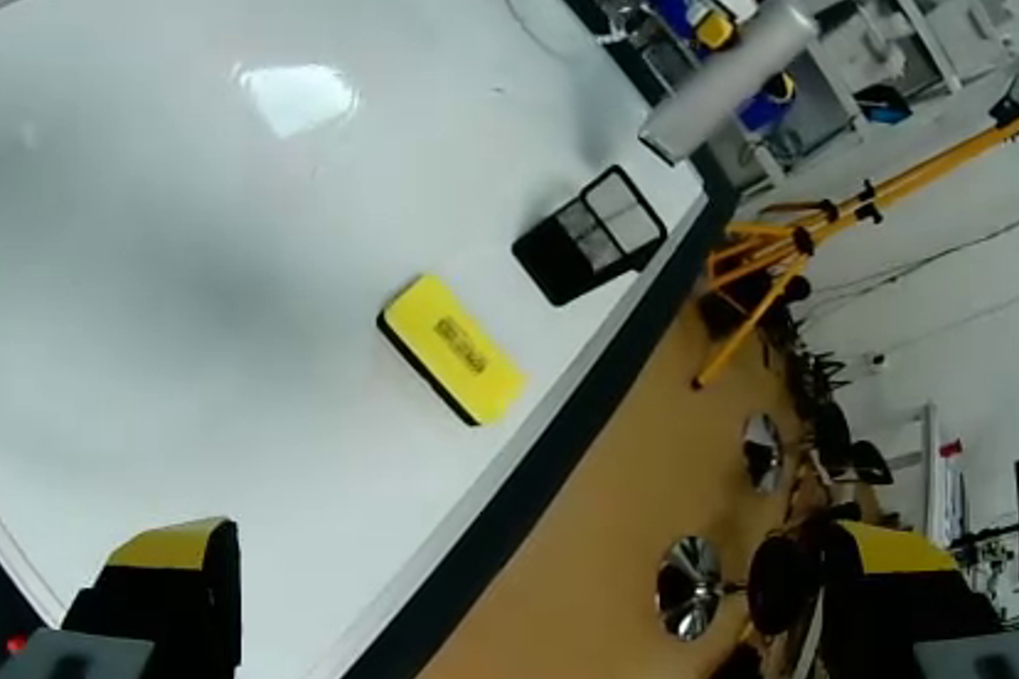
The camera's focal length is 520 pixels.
| the yellow eraser @ <434, 333> major axis length | 0.111m |
| the yellow eraser @ <434, 333> width | 0.054m |
| distance from camera to the yellow eraser @ <434, 333> | 0.353m |
